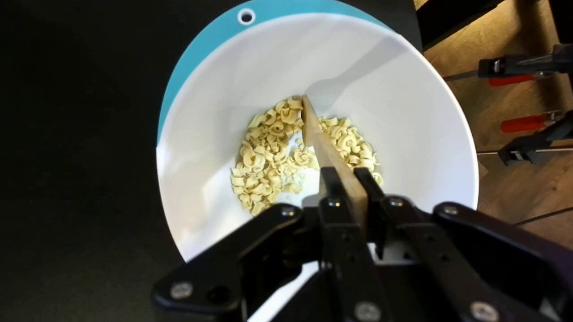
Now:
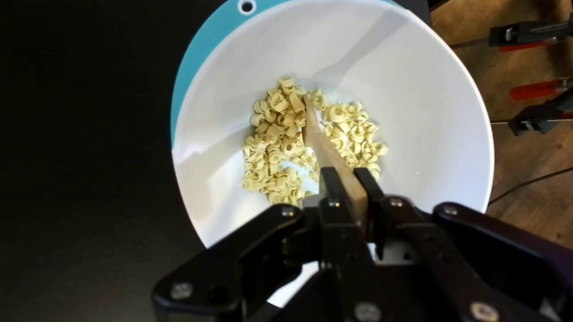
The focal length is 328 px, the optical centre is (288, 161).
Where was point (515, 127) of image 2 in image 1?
[505, 157]
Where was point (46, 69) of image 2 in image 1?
[47, 76]
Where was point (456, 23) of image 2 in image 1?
[451, 65]
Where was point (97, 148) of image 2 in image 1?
[89, 156]
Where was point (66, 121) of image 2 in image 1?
[61, 128]
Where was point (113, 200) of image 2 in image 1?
[99, 209]
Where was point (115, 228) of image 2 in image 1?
[98, 239]
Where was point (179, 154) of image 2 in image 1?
[167, 157]
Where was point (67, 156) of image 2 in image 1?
[58, 162]
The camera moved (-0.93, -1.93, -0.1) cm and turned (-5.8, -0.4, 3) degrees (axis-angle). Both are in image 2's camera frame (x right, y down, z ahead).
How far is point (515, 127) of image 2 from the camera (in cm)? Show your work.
In image 1: (505, 157)
Lens distortion: small
Without the rotation = (505, 157) rotated by (5.8, 0.4, -3) degrees = (509, 112)
Parallax in y = 112 - 127 = -15 px
Pixels from centre = 112 - 161 = -49 px
Depth = (focal length · move down - pixels from centre · move ahead) / parallax = (328 · (-1.93) - (-49) · (-0.1)) / (-15) = (-633.04 - 4.9) / (-15) = -637.94 / (-15) = 42.5 cm
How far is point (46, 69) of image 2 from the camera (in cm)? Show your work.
In image 1: (47, 76)
Lens distortion: small
Without the rotation = (47, 76) rotated by (5.8, 0.4, -3) degrees = (38, 53)
Parallax in y = 53 - 69 = -16 px
Pixels from centre = 53 - 161 = -108 px
Depth = (focal length · move down - pixels from centre · move ahead) / parallax = (328 · (-1.93) - (-108) · (-0.1)) / (-16) = (-633.04 - 10.8) / (-16) = -643.84 / (-16) = 40.2 cm
